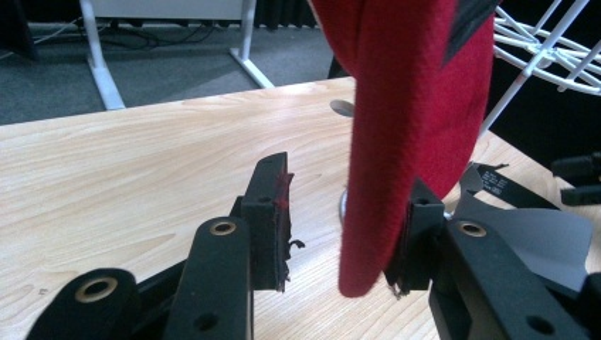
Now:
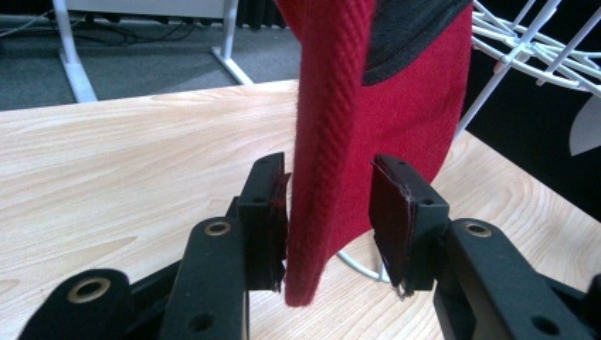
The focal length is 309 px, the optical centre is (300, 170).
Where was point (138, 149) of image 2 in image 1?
[172, 152]
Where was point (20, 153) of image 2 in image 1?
[70, 157]
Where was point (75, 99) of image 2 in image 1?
[103, 102]
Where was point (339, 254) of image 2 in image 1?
hidden
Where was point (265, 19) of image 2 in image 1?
[282, 18]
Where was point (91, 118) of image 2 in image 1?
[129, 123]
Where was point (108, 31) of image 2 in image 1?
[131, 36]
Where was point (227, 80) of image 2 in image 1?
[245, 80]
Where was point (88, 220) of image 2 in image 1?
[132, 218]
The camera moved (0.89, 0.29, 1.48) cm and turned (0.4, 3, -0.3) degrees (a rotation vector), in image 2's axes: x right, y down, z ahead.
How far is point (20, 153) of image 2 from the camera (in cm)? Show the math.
In image 1: (70, 157)
Lens distortion: small
With the camera's turn undone = (70, 157) rotated by (-0.4, -3, 0.3) degrees = (44, 157)
Parallax in x = 44 - 20 = 24 px
Pixels from centre = 44 - 300 = -256 px
Depth = (focal length · move right - pixels from centre · move ahead) / parallax = (309 · 0.89 - (-256) · 1.48) / 24 = (275.01 - (-378.88)) / 24 = 653.89 / 24 = 27.2 cm
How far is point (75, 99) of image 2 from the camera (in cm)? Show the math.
In image 1: (103, 102)
Lens distortion: small
With the camera's turn undone = (103, 102) rotated by (-0.4, -3, 0.3) degrees = (80, 101)
Parallax in x = 80 - 75 = 5 px, too small to triangulate
Depth ≈ 122.8 cm
